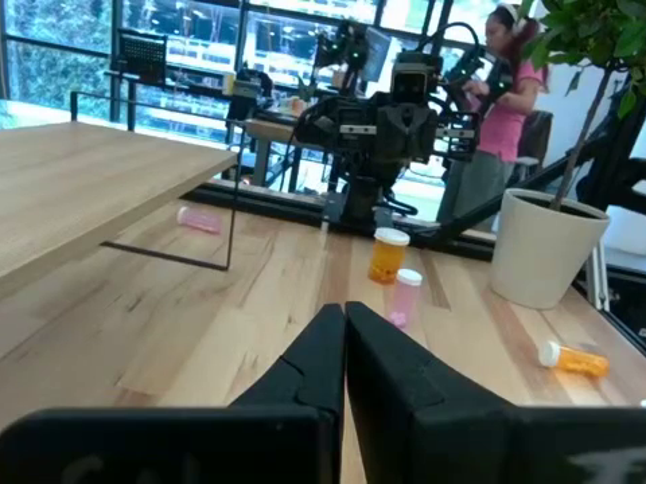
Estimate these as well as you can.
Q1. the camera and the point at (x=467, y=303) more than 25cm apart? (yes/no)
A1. Yes.

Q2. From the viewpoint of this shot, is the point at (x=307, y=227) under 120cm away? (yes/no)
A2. Yes.

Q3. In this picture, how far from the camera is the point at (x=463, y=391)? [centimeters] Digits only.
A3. 6.3

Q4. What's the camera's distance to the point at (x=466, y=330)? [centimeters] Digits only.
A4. 51.5

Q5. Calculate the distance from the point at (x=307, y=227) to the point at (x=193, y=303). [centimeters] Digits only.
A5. 32.8

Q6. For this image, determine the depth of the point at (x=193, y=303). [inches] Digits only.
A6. 17.7

